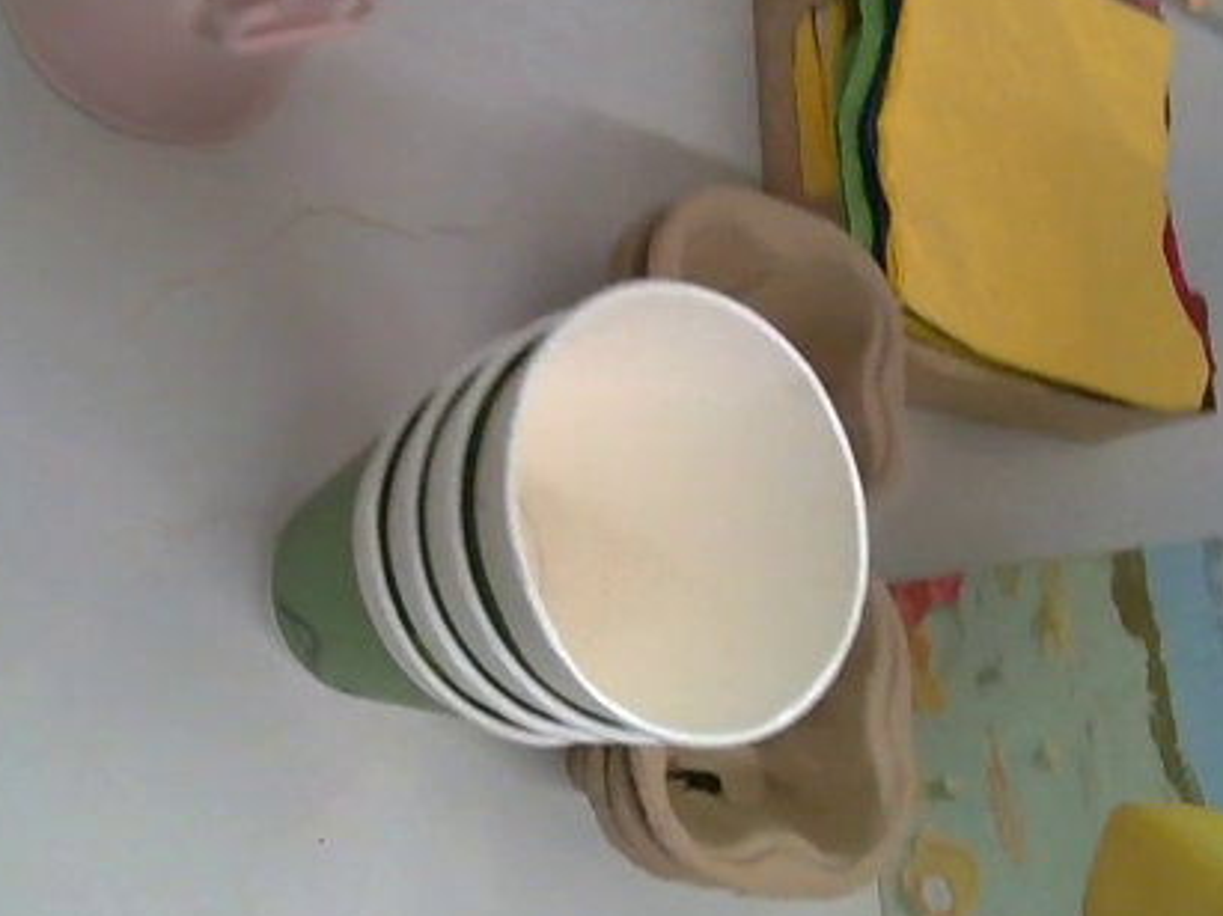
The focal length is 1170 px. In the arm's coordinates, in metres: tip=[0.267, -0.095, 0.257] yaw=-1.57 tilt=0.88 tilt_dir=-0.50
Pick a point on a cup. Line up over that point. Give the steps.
Cup: pixel (668, 515)
Where the gripper would land: (15, 815)
Gap right in the picture ≈ 0.113 m
Gap up in the picture ≈ 0.064 m
Picture right, in the arm's axes = (cos(yaw), sin(yaw)) = (cos(-1.57), sin(-1.57)) = (0.001, -1.000)
Picture up, in the arm's axes = (-sin(yaw), cos(yaw)) = (1.000, 0.001)
Move = gap right · picture right + gap up · picture up = 0.113 · (0.001, -1.000) + 0.064 · (1.000, 0.001) = (0.064, -0.113) m
Goal = tip + move = (0.267, -0.095) + (0.064, -0.113) = (0.331, -0.208) m
Distance to move = √(0.064² + (-0.113)²) = 0.130 m
Already lined up (within 0.02 m)? 0.130 ≥ 0.02, so no
